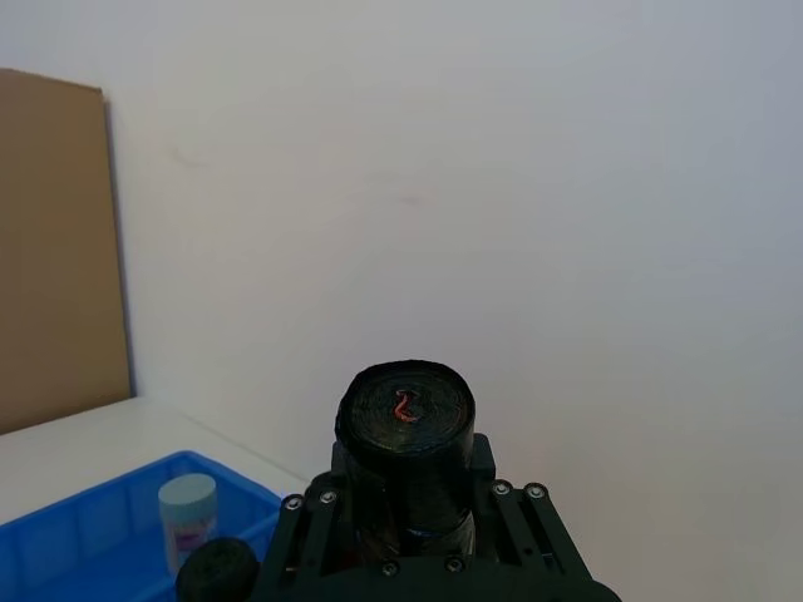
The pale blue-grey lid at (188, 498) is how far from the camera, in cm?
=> 43.8 centimeters.
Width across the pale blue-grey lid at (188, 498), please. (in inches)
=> 1.8 inches.
